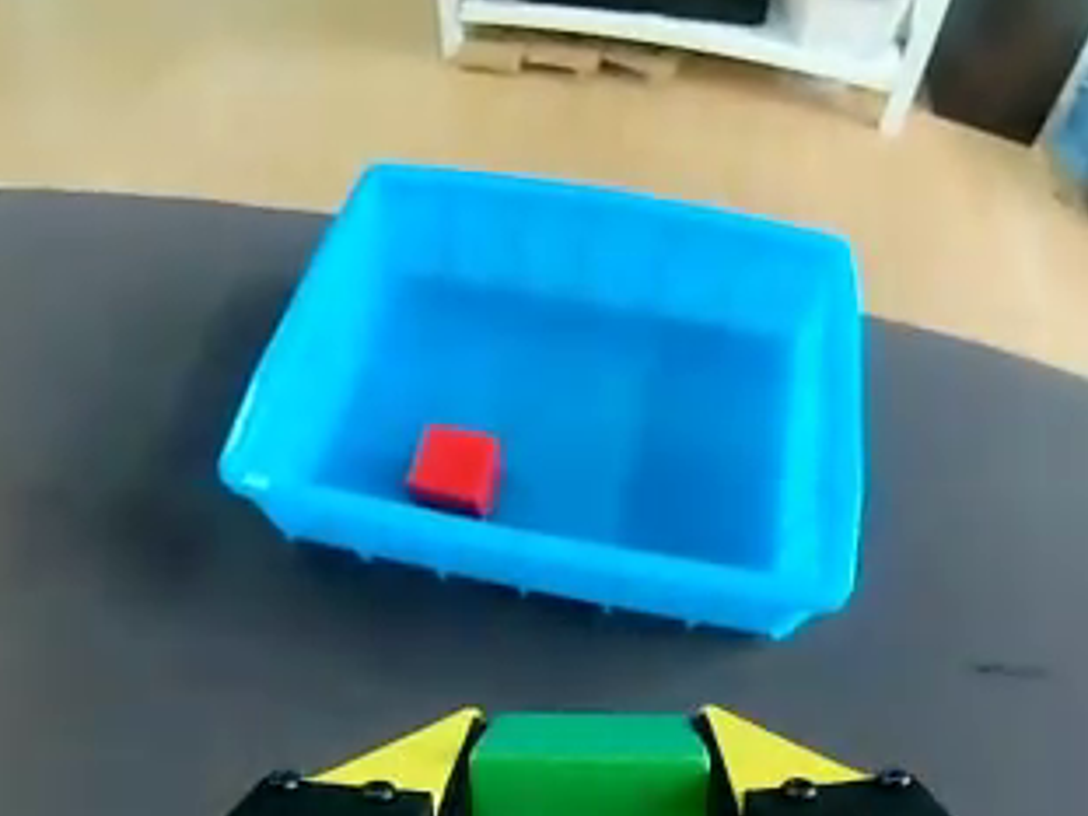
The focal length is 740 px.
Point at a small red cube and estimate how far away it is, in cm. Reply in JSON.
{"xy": [456, 464], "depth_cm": 29.1}
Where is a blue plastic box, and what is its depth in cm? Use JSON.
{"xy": [659, 355], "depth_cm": 35.8}
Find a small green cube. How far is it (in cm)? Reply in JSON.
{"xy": [589, 803], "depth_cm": 9.3}
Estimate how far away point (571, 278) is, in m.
0.35
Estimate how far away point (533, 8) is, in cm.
151.5
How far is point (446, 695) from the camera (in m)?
0.28
